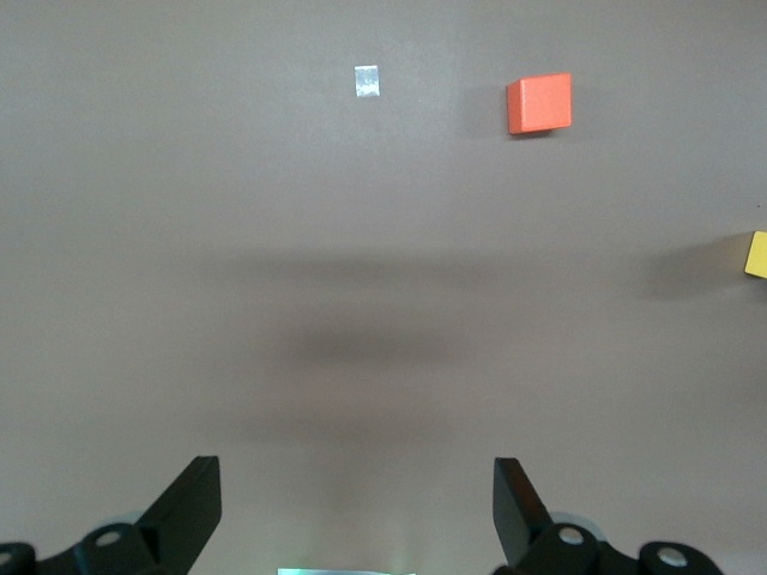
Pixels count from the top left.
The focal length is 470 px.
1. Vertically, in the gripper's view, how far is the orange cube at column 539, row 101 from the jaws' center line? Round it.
Up: 22 centimetres.
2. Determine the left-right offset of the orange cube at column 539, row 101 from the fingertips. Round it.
Right: 16 centimetres.
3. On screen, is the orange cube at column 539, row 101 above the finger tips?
Yes.
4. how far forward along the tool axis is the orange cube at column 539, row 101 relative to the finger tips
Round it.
About 30 centimetres.
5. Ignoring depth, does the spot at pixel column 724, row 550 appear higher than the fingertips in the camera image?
No.
